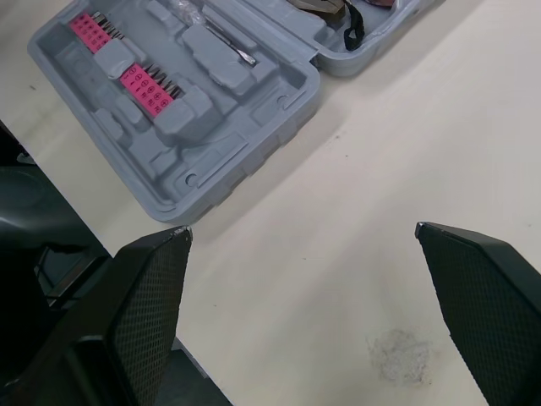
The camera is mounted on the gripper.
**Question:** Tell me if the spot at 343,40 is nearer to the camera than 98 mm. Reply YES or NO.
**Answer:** NO

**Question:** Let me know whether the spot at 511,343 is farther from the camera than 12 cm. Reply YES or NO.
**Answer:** NO

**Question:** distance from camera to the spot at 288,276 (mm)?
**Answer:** around 171 mm

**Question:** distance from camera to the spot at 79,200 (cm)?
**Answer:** around 21.5 cm

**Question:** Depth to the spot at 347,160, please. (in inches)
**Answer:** around 7.2 in

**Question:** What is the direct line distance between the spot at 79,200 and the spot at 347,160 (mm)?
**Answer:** around 172 mm

